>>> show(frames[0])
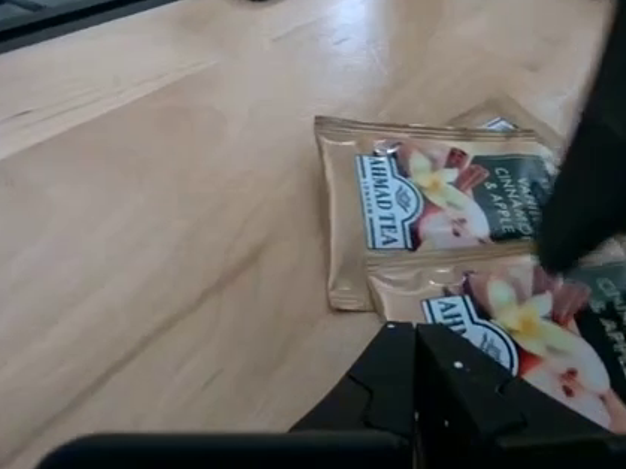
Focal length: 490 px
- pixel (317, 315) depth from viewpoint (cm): 10.6
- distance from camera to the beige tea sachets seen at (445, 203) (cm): 12.7
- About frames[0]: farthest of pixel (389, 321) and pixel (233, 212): pixel (233, 212)
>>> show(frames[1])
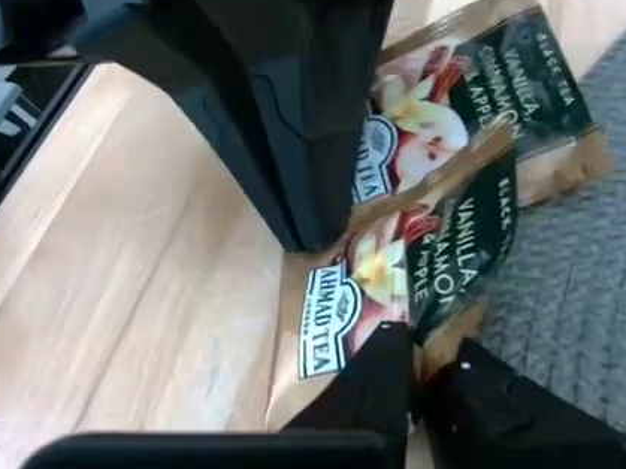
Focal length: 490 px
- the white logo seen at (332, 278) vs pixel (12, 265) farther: pixel (12, 265)
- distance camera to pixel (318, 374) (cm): 11.4
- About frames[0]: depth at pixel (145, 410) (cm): 8.9
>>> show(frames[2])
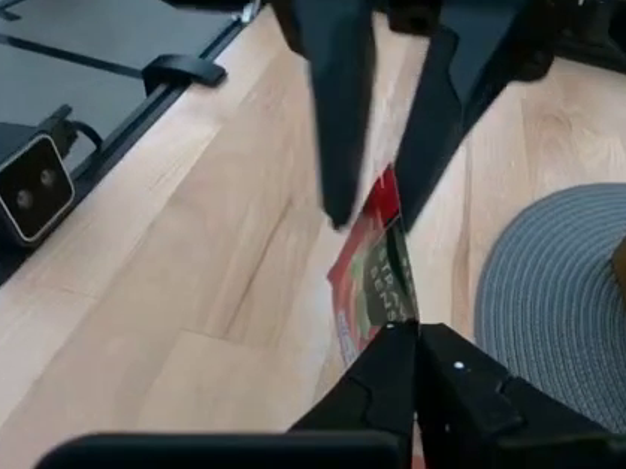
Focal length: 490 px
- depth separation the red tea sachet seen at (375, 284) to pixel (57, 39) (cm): 200.6
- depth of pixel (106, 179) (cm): 31.6
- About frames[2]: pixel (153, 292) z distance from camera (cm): 25.8
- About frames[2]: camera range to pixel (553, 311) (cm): 26.2
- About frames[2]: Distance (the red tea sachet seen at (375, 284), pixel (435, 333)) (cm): 2.8
